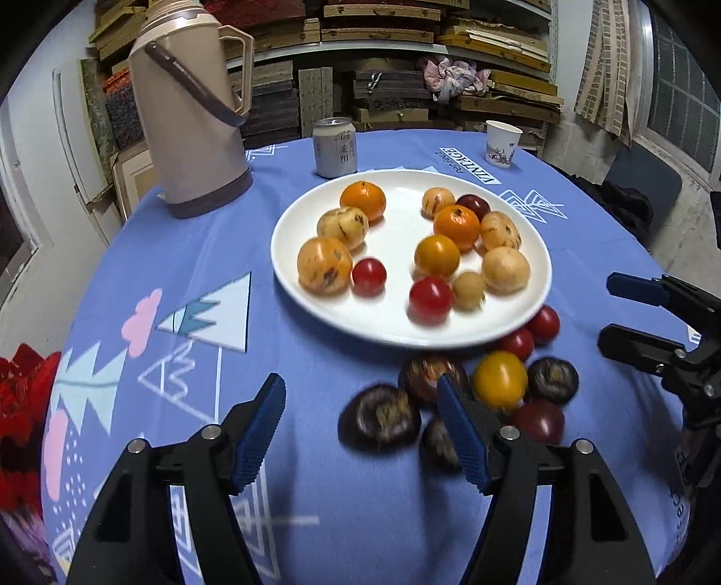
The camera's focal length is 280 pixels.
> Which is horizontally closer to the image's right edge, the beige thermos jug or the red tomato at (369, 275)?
the red tomato
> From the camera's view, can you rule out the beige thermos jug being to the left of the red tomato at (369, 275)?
no
